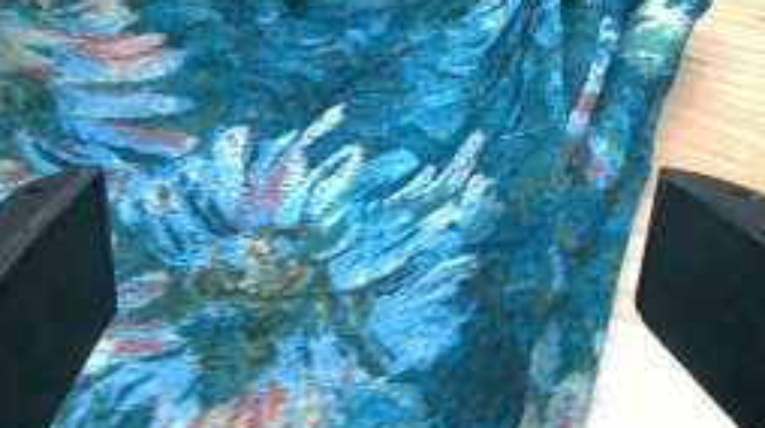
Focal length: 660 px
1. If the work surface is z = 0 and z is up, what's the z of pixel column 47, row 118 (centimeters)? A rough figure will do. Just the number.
3
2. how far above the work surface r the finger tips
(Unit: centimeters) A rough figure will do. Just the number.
5
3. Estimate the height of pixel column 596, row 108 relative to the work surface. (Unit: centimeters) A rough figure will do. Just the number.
2
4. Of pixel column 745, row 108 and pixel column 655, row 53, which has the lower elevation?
pixel column 745, row 108
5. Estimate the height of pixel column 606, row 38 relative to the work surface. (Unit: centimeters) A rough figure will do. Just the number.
3
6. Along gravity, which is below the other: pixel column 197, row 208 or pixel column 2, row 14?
pixel column 197, row 208
